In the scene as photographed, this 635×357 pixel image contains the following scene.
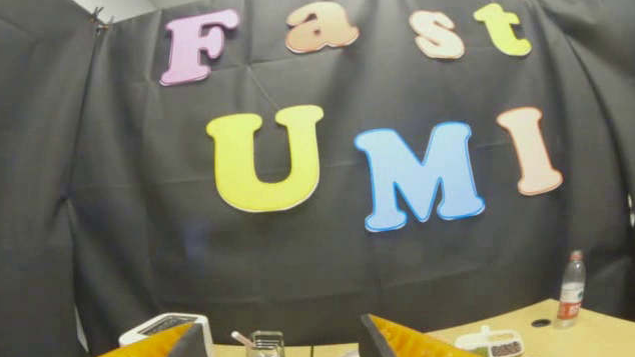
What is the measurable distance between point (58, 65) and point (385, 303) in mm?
1488

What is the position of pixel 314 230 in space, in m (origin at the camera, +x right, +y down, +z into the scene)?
(-0.006, 0.173, 0.927)

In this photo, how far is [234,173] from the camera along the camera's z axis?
94.3 centimetres

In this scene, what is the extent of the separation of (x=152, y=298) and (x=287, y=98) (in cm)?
87.0

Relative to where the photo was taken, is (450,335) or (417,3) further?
(417,3)

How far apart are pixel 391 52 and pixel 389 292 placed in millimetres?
910

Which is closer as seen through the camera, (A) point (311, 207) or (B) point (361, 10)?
(A) point (311, 207)

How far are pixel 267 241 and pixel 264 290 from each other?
17.1cm

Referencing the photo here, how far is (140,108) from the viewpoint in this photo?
0.989 m

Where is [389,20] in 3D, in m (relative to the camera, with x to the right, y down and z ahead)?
(0.293, -0.686, 1.080)

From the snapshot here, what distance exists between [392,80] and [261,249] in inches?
29.53

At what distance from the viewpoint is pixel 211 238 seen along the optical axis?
35.82 inches

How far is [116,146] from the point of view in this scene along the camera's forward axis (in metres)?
0.931

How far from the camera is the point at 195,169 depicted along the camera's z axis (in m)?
0.948

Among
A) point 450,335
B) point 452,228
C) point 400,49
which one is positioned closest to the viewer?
point 450,335

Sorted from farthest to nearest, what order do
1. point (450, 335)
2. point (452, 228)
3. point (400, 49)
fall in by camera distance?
point (400, 49)
point (452, 228)
point (450, 335)

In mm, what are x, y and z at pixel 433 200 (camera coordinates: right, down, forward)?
(359, 79, 946)

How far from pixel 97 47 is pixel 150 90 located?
17.06 inches

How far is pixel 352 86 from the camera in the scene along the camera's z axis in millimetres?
1019

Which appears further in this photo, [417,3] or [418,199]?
[417,3]

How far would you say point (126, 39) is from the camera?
41.85 inches

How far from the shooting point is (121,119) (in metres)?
0.972

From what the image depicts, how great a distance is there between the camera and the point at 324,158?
3.172 ft
